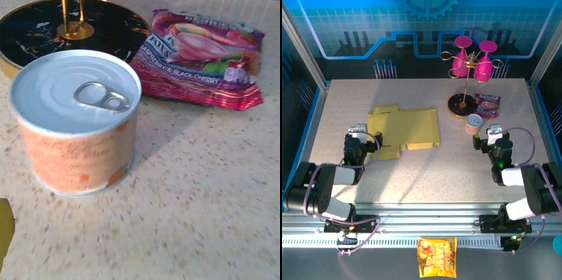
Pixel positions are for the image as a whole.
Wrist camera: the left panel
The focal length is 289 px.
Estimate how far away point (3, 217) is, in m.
0.089
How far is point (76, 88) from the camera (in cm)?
17.0
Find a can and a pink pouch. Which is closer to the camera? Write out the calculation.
Can: pixel (75, 122), depth: about 15.0 cm
Pink pouch: pixel (201, 59), depth: about 25.7 cm
Comparison: 15.0 < 25.7
Answer: can
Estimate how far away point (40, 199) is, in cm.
18.2
